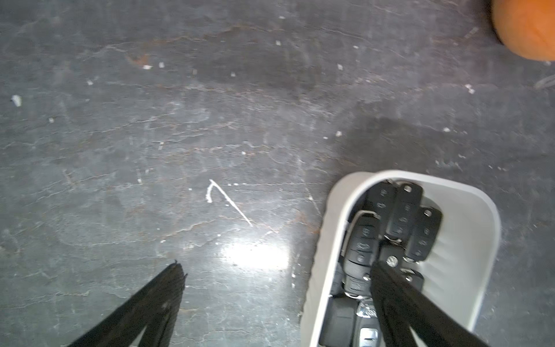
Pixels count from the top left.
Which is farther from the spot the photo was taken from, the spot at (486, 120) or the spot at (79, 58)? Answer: the spot at (486, 120)
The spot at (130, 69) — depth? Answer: approx. 19.8 centimeters
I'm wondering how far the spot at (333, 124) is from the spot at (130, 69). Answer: approx. 22.1 centimeters
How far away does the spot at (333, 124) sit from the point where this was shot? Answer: approx. 22.4 centimeters
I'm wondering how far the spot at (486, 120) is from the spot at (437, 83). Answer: approx. 8.2 centimeters
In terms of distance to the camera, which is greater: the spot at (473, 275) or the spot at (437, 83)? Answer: the spot at (437, 83)
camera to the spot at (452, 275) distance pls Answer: approx. 21.6 centimeters
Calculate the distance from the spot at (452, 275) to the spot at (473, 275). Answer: approx. 2.1 centimeters
